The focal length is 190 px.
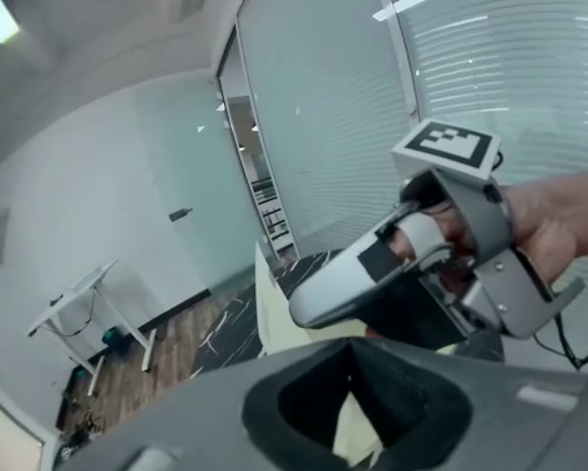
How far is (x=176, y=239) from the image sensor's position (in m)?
1.91

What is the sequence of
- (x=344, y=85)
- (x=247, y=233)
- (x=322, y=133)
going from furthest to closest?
(x=247, y=233), (x=322, y=133), (x=344, y=85)

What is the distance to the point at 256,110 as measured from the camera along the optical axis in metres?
1.21

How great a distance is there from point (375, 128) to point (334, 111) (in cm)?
21.0

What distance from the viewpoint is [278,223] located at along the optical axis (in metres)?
2.66

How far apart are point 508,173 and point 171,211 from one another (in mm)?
2284

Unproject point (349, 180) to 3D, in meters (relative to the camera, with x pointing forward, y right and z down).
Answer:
(0.762, 0.229, -0.241)

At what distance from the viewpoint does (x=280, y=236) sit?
9.236ft

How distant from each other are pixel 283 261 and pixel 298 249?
0.86m

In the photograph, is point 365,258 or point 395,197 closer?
point 365,258

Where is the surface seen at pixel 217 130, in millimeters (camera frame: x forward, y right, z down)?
(1874, -841, -1092)

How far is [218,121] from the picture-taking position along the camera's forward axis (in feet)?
6.11

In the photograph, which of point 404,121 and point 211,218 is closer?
point 404,121

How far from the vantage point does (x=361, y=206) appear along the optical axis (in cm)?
76.3

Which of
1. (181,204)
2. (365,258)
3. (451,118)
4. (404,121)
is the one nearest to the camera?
(365,258)

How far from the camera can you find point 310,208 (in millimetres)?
1134

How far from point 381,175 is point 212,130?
6.301 ft

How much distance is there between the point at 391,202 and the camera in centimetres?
61.9

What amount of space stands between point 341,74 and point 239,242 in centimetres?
193.1

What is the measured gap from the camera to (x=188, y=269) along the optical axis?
2.04m

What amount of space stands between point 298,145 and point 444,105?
2.422ft

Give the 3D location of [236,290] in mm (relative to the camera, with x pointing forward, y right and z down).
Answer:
(2185, -691, 635)

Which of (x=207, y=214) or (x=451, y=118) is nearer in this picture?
(x=451, y=118)
